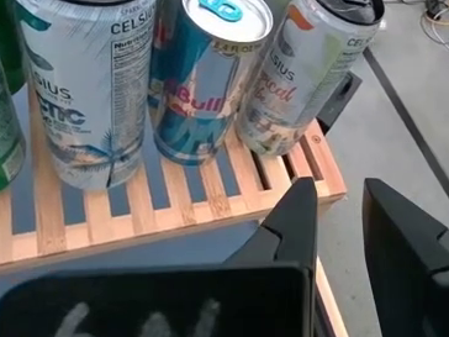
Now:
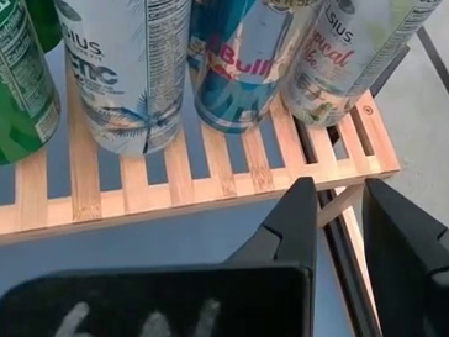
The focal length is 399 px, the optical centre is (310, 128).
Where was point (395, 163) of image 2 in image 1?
[342, 186]
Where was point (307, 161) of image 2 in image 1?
[263, 187]
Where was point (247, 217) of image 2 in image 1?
[208, 248]
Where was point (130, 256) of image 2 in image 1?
hidden
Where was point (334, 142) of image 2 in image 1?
[287, 169]
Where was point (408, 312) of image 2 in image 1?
on the gripper
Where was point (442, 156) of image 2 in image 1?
[400, 181]
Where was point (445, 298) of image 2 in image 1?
on the gripper
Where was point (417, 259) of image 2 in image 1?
on the gripper
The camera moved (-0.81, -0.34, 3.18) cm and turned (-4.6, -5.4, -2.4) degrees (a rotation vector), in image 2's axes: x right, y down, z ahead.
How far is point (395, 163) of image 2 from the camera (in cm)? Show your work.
Same point in image 1: (342, 186)
Lens distortion: small
Corrected for the turn = (342, 186) rotated by (4.6, 5.4, 2.4) degrees = (378, 156)
Shift in x = 378 − 395 = -17 px
Pixels from centre = 378 − 310 = 68 px
Depth = (focal length × move right − pixels from centre × move ahead) / shift = (399 × (-0.81) − 68 × 3.18) / (-17) = (-323.19 − 216.24) / (-17) = -539.43 / (-17) = 31.7 cm
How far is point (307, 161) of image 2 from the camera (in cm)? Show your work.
Same point in image 1: (263, 187)
Lens distortion: small
Corrected for the turn = (263, 187) rotated by (4.6, 5.4, 2.4) degrees = (299, 153)
Shift in x = 299 − 307 = -8 px, too small to triangulate
Depth by eye ≈ 30.6 cm
